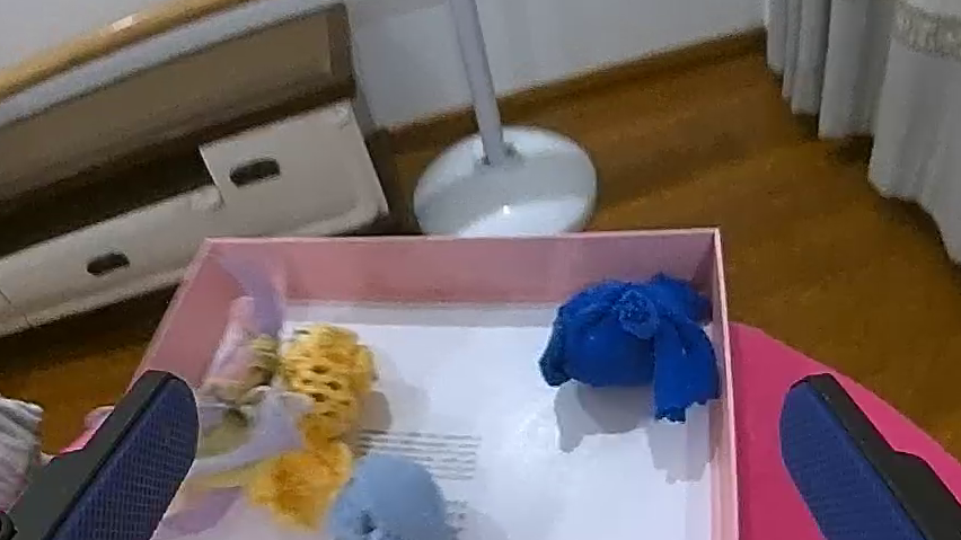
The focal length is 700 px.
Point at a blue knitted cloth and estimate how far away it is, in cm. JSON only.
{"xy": [620, 333], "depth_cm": 32.4}
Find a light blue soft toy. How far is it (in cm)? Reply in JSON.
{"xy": [389, 516], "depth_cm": 27.3}
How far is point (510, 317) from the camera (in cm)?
40.0
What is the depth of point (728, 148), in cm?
169.3
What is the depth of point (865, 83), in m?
1.452
